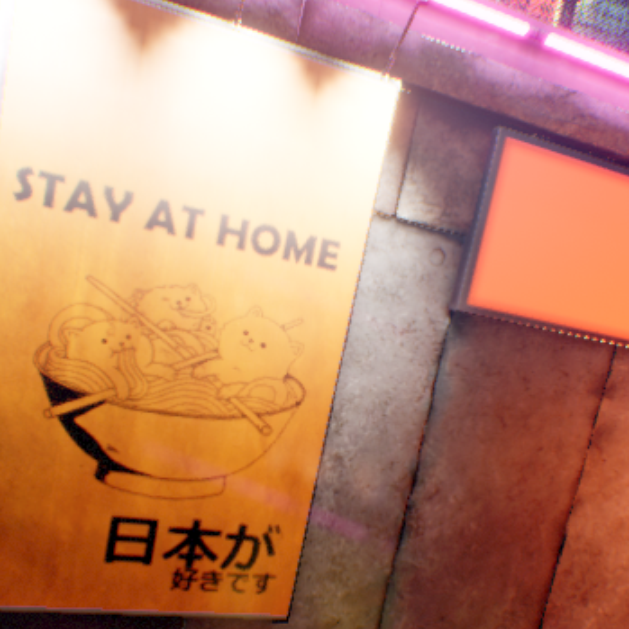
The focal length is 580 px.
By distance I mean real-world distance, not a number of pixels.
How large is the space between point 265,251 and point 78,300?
1.37 m

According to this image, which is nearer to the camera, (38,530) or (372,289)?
(38,530)

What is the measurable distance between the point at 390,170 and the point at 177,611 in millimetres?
4131

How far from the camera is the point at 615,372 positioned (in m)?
6.25

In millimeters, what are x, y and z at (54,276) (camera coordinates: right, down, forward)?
(-1772, -237, 3933)

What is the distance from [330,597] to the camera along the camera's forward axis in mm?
5450

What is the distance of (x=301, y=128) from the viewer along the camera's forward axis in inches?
173

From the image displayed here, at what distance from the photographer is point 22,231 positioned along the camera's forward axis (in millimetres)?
3862

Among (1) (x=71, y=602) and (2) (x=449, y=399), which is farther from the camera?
(2) (x=449, y=399)

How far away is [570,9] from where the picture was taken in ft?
23.9

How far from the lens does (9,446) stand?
3.89m

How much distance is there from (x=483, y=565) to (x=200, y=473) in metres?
3.47

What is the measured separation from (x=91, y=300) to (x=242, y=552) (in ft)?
7.48

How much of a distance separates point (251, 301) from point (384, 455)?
2186mm

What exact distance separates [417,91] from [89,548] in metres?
4.59

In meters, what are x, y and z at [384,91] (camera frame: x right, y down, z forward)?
(0.51, -1.63, 4.56)

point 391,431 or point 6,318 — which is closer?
point 6,318

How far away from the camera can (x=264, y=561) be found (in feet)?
14.8

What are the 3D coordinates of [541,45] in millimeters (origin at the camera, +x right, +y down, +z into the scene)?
(2202, -2564, 6068)

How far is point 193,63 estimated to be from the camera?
163 inches

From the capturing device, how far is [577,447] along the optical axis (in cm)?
620

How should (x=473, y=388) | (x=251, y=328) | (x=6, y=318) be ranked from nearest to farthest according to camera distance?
1. (x=6, y=318)
2. (x=251, y=328)
3. (x=473, y=388)

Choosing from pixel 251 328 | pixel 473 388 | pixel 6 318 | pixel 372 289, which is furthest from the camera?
pixel 473 388
